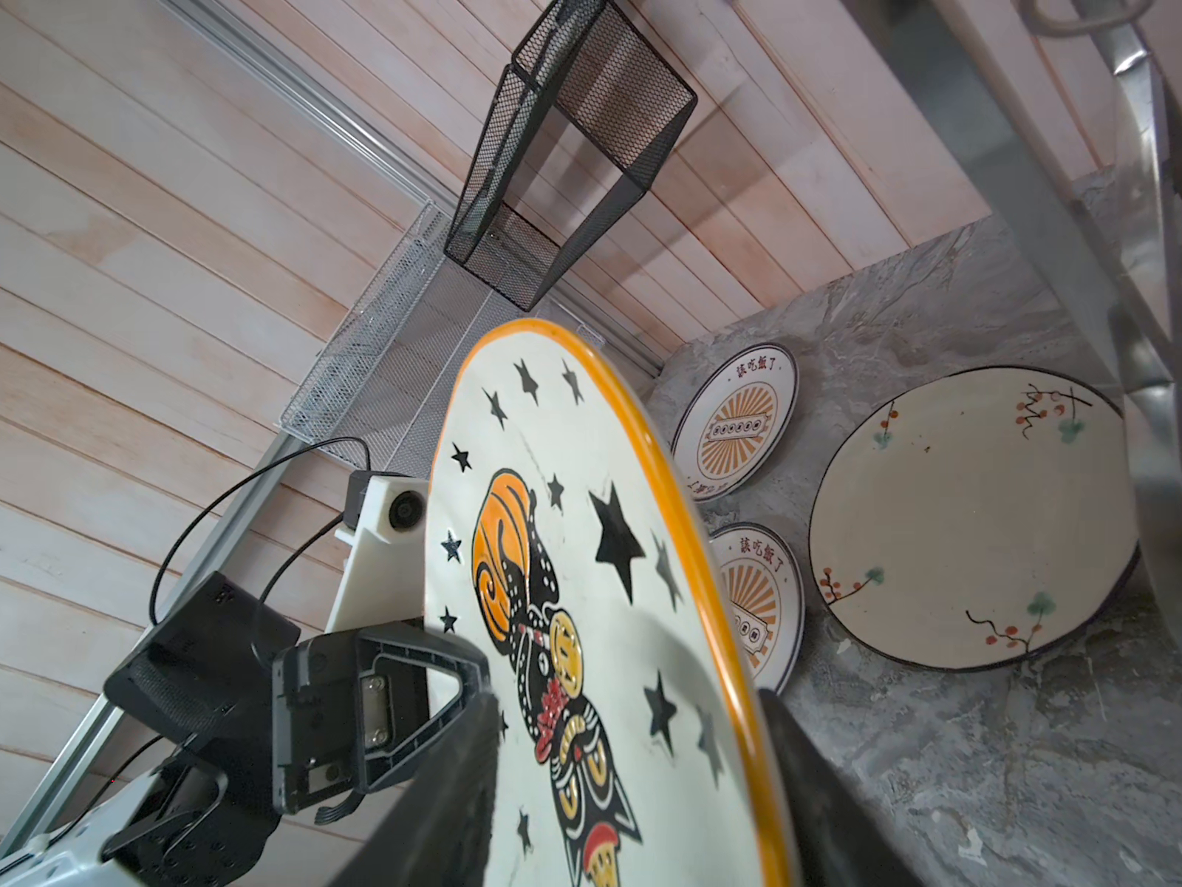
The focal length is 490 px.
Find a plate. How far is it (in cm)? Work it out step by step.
Pixel: (973, 534)
Opposite edges: (952, 375), (989, 665)
Apparent size = sqrt((989 - 952)^2 + (665 - 375)^2) = 292 px
True size: about 19.2 cm
Distance = focal length * true size / apparent size = 490 * 19.2 / 292 = 32.2 cm
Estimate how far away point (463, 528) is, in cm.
19.5
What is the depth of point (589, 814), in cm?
11.7
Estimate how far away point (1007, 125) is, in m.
0.11
